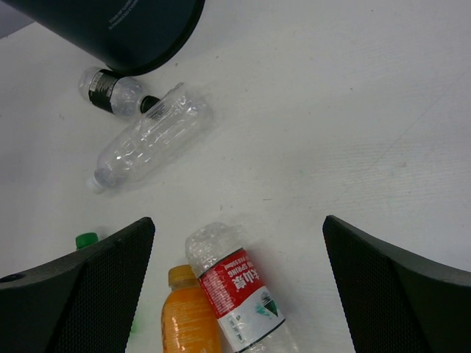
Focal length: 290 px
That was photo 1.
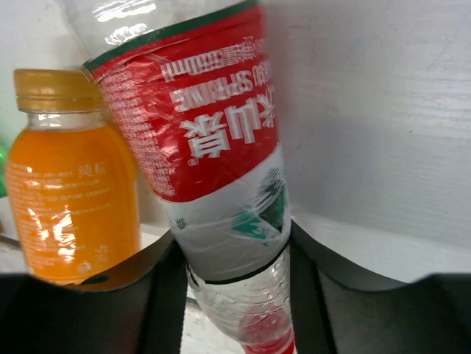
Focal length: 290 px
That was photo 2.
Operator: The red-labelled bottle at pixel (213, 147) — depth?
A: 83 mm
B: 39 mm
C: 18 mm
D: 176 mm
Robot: A
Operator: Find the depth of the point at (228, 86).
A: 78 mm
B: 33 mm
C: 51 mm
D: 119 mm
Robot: A
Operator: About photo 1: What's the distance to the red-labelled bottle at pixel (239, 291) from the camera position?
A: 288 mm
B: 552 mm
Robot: A
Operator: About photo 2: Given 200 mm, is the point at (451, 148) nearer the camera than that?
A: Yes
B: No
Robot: A
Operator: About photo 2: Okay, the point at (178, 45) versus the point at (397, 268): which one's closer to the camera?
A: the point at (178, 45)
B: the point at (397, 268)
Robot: A
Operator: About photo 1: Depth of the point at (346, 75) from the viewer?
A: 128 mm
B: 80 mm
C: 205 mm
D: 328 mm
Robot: D
